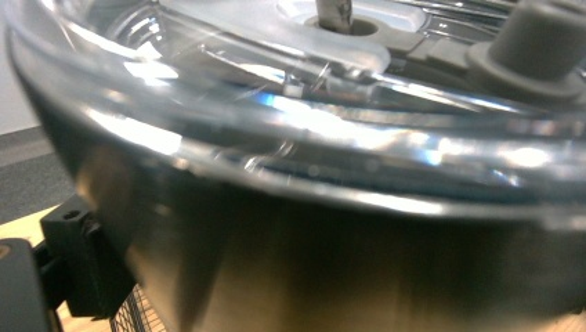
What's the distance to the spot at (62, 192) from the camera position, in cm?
About 126.0 cm
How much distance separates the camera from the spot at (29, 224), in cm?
About 37.3 cm
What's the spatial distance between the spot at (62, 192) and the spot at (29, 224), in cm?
About 109.8 cm
